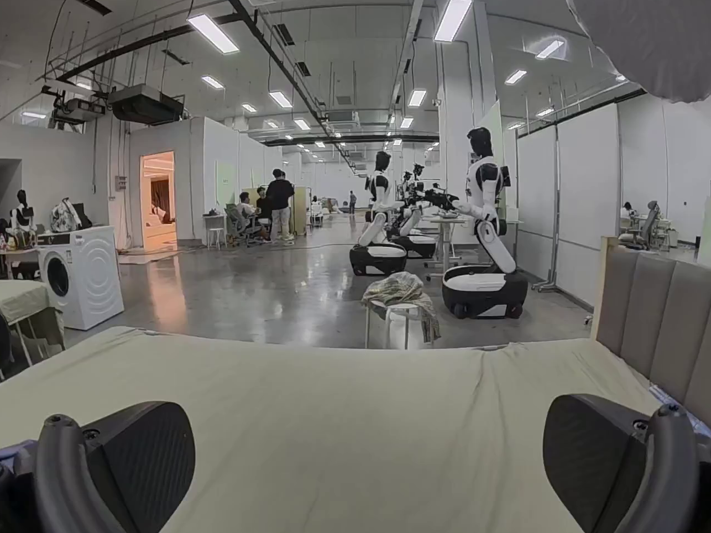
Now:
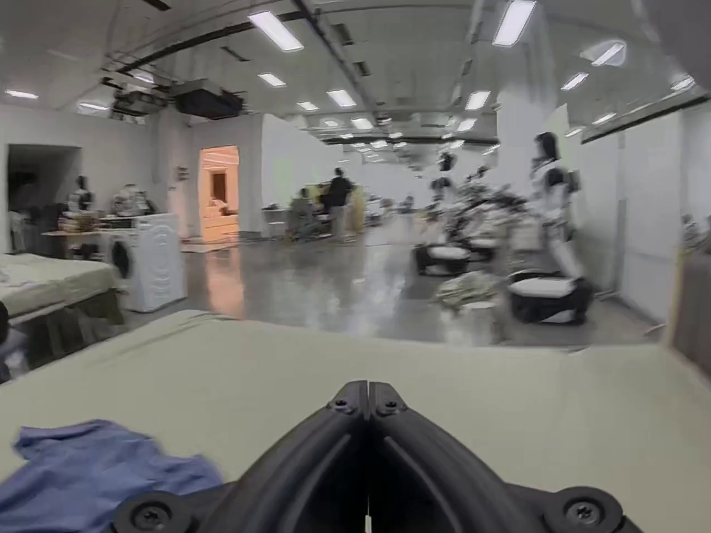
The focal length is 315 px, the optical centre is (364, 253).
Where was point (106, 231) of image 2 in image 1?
[44, 248]
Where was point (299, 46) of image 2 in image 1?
[237, 49]
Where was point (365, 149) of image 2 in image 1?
[306, 150]
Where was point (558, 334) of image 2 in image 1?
[491, 328]
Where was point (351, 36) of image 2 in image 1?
[292, 36]
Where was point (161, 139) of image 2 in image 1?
[100, 148]
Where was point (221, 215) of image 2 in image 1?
[162, 224]
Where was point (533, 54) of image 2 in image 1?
[472, 50]
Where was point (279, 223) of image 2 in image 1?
[219, 229]
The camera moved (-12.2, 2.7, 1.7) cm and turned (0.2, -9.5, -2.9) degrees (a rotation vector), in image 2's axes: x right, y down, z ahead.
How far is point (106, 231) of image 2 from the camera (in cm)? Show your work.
Match in image 1: (44, 248)
Lens distortion: too large to triangulate
Depth ≈ 225.2 cm
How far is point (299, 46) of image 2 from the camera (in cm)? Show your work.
Match in image 1: (237, 49)
Lens distortion: too large to triangulate
Depth ≈ 435.6 cm
